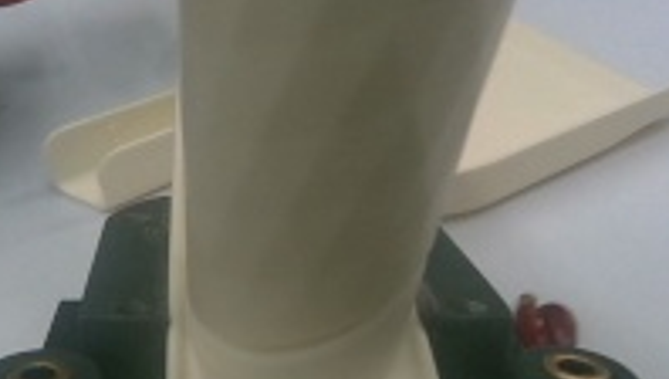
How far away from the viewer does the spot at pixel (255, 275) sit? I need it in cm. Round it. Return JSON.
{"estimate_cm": 7}
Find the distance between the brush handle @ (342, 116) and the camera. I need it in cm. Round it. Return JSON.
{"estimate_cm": 6}
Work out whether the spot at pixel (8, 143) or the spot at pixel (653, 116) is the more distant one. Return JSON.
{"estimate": "spot at pixel (8, 143)"}
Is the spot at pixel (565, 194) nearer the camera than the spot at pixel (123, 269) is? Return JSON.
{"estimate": false}
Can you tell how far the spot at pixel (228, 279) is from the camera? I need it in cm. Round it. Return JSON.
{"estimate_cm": 7}
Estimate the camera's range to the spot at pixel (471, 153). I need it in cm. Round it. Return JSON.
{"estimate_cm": 24}
